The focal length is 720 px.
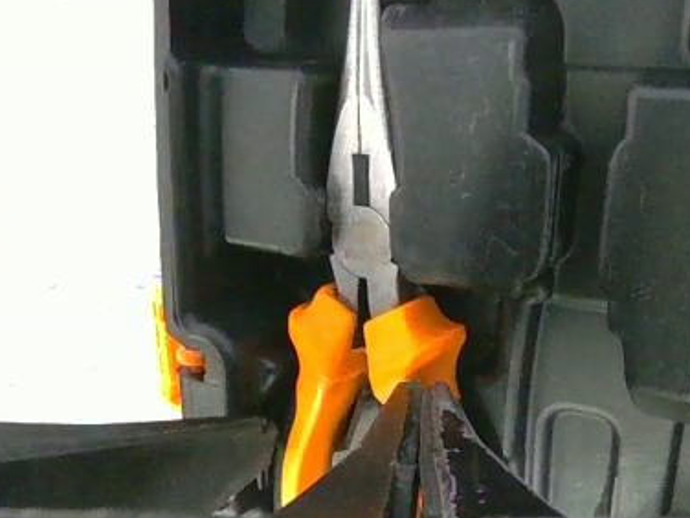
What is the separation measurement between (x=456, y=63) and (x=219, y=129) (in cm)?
5.5

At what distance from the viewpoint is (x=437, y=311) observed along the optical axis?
145mm

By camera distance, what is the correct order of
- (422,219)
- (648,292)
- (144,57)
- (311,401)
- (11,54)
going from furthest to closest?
(11,54) > (144,57) > (311,401) > (422,219) > (648,292)

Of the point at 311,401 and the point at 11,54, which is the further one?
the point at 11,54

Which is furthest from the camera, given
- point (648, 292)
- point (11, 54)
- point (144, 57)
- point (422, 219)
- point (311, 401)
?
point (11, 54)

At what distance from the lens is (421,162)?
0.430 feet

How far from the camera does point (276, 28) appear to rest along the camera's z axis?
15.3 centimetres

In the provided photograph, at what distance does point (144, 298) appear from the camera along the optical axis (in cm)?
22.8

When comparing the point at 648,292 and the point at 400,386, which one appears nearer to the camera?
the point at 648,292

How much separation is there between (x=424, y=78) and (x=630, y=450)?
7.7 centimetres

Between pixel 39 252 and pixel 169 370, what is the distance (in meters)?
0.10

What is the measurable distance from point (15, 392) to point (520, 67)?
239mm

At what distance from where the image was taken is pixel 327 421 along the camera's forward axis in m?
0.16

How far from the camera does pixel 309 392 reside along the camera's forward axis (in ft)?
0.52

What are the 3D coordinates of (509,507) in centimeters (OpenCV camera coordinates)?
(1.9, 2.8, 7.9)

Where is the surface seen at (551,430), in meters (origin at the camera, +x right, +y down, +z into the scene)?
(0.040, 0.033, 0.134)

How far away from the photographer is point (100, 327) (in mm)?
244

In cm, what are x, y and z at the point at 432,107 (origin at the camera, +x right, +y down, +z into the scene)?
(1.6, -2.7, 12.8)

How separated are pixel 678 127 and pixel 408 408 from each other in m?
0.06

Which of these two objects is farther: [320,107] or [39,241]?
[39,241]

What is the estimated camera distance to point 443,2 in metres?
0.13

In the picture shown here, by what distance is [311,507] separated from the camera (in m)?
0.08

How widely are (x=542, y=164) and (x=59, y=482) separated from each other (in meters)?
0.10
